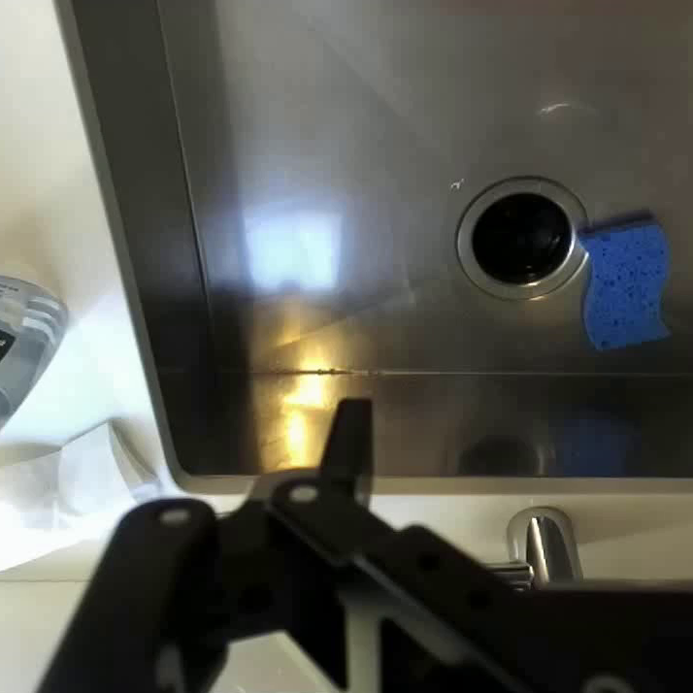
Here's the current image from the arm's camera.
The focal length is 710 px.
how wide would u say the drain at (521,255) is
100 mm

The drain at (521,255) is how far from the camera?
619 mm

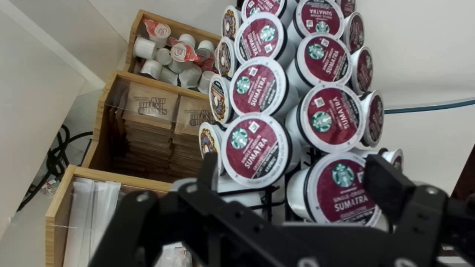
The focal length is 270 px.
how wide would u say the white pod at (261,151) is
51 mm

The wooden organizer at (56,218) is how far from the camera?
255 mm

